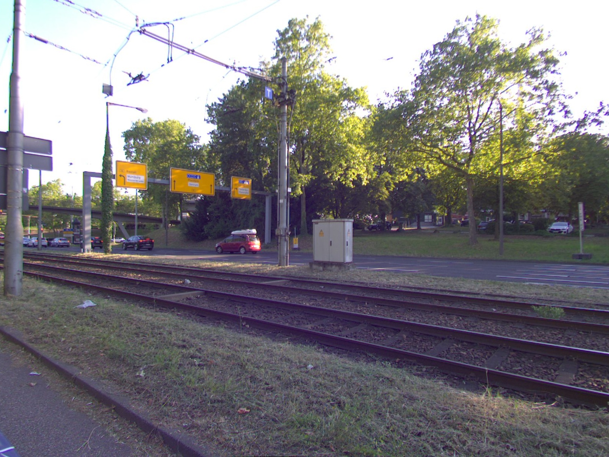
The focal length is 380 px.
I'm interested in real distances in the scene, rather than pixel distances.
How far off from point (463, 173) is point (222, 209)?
28.6 metres

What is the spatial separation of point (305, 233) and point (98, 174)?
20.9 metres

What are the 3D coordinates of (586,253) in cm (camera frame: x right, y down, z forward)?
(1728, 148, 2474)

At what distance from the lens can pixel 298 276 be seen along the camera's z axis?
12.9m

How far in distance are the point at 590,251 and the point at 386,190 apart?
92.4ft

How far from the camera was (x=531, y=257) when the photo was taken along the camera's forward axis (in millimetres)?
25096

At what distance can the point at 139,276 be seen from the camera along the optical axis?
13683 mm

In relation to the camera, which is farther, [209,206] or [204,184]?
[209,206]

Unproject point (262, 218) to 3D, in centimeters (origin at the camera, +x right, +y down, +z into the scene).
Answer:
(-480, -110, 4222)

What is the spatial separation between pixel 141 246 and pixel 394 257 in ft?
86.2

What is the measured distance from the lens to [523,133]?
2575cm

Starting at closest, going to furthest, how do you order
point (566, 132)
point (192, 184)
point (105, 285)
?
1. point (105, 285)
2. point (566, 132)
3. point (192, 184)

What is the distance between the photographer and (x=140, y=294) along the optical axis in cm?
964

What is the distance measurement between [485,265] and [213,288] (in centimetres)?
1554

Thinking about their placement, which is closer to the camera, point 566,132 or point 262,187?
point 566,132

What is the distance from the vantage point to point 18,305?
682 cm

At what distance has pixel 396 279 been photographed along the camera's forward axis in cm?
1129

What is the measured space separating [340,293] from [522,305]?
415 cm

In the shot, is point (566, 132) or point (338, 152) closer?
point (566, 132)

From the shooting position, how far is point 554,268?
18.6 meters

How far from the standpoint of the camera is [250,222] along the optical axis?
41.8 metres

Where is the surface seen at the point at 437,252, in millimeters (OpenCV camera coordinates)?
(9876, 1717, 29205)

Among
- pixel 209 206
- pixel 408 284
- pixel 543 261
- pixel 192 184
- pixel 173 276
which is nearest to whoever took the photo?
pixel 408 284
